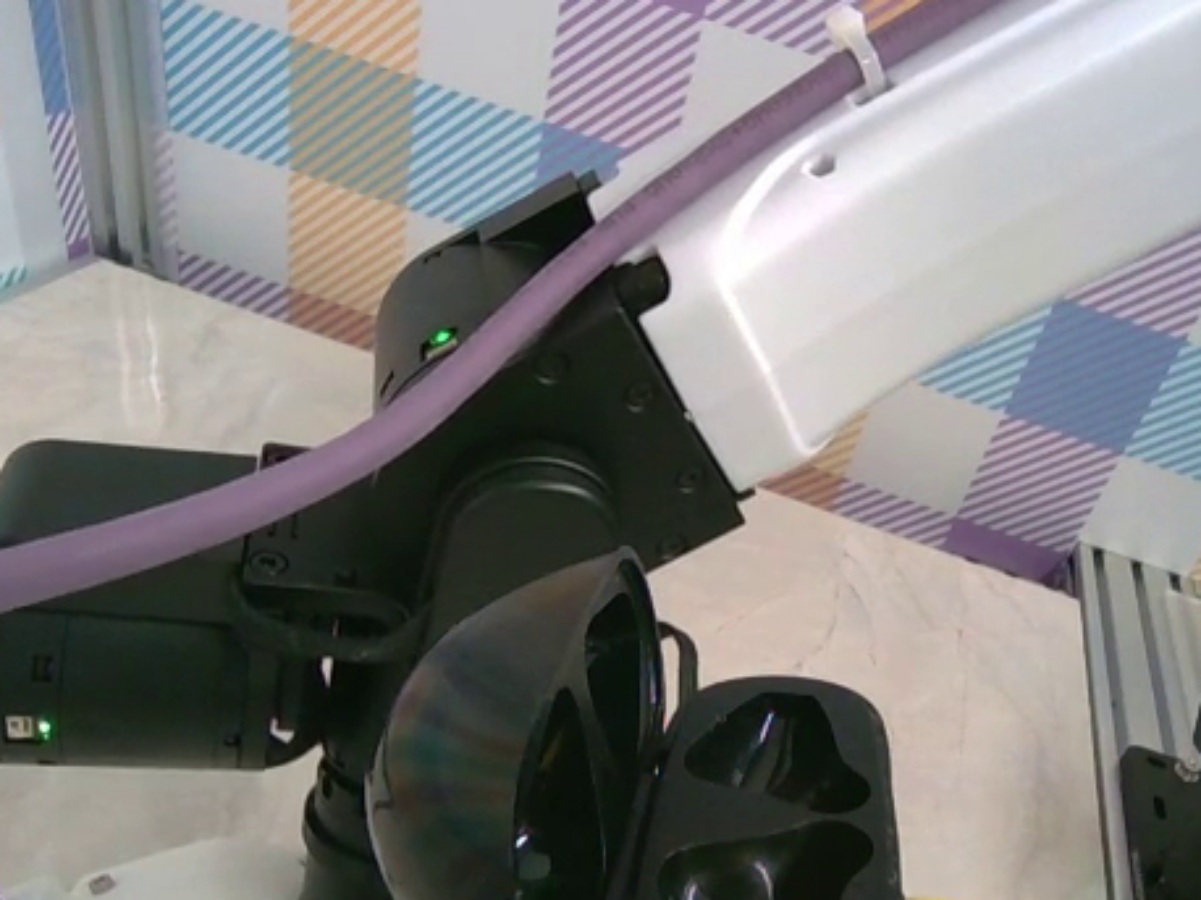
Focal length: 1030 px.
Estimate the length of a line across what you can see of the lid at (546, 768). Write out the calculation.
Physical size ≈ 2.1 cm
Endpoints: (389, 725), (636, 794)
Apparent size = √((636 - 389)² + (794 - 725)²) = 256 px
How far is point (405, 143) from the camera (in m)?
0.69
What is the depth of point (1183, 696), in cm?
63.8
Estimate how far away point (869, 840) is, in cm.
8.2
